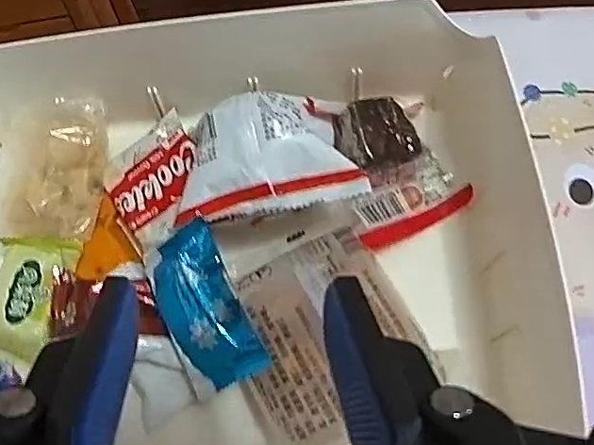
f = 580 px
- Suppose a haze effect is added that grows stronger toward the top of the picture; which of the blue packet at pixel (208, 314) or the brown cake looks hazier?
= the brown cake
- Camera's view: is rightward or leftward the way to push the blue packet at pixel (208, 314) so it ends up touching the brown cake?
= rightward
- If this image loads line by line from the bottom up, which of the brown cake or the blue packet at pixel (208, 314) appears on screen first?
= the blue packet
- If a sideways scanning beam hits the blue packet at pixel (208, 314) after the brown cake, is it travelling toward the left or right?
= left
